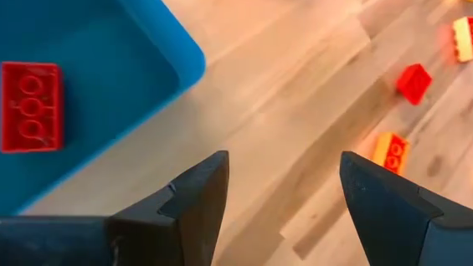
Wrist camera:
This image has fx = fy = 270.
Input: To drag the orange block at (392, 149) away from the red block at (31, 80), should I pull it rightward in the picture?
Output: Yes
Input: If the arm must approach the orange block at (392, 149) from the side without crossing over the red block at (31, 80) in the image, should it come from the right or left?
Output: Right
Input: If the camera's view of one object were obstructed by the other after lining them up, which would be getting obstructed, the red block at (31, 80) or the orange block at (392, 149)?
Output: The orange block
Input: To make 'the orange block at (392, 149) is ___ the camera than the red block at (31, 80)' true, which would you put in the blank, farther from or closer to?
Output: Farther from
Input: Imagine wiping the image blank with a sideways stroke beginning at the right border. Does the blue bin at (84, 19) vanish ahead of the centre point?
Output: No
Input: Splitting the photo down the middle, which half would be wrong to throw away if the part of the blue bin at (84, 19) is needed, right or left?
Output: Left
